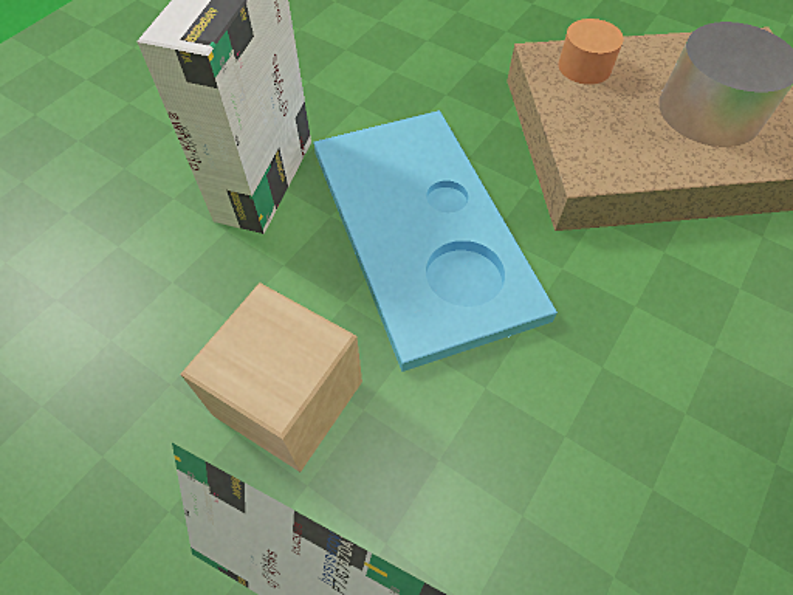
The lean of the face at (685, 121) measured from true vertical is 0 deg.
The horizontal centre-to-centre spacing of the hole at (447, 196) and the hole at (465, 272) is 0.048 m.
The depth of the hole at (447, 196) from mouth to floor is 0.005 m.
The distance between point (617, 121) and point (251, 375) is 0.229 m.
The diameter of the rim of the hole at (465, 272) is 0.038 m.
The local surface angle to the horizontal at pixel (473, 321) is 0 deg.
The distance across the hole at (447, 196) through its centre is 0.022 m.
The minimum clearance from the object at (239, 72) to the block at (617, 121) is 0.124 m.
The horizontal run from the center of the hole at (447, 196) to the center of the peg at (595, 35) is 0.115 m.
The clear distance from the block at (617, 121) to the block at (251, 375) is 0.129 m.
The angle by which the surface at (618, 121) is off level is 0 deg.
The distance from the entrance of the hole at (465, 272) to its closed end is 0.008 m.
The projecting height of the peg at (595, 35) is 0.020 m.
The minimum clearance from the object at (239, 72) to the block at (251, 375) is 0.059 m.
